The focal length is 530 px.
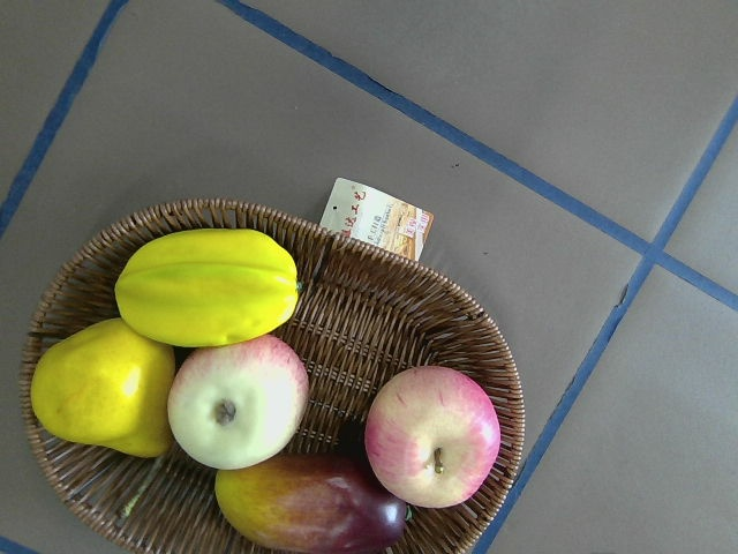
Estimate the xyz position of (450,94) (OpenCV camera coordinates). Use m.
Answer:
(0.055, -0.124, 0.365)

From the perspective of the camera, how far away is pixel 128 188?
1.156 feet

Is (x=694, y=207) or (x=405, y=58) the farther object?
(x=694, y=207)

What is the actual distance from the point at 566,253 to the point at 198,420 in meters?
0.269

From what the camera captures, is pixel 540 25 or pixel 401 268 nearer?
pixel 401 268

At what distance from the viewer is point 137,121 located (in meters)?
0.349

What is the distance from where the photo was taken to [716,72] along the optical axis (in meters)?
0.379

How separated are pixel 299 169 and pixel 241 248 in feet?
0.280

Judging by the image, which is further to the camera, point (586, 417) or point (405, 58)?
point (586, 417)

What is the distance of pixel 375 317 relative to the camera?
0.368m

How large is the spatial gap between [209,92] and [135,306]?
149mm

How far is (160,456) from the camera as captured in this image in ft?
1.176

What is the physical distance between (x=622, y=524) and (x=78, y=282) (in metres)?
0.421

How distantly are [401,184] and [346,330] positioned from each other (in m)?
0.108

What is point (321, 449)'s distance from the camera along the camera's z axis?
0.371 m

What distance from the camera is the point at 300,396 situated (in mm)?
311

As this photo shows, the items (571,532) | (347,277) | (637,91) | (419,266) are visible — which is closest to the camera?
(419,266)

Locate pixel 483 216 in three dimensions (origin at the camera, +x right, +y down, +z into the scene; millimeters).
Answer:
(80, -41, 375)

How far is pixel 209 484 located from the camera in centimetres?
36.6

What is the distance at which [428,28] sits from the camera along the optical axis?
0.359 m

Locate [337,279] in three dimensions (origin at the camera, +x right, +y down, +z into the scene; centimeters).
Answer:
(-2.2, 0.3, 35.3)

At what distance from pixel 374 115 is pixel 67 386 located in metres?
0.246

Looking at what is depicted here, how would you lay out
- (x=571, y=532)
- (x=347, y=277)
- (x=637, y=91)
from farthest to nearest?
1. (x=571, y=532)
2. (x=637, y=91)
3. (x=347, y=277)
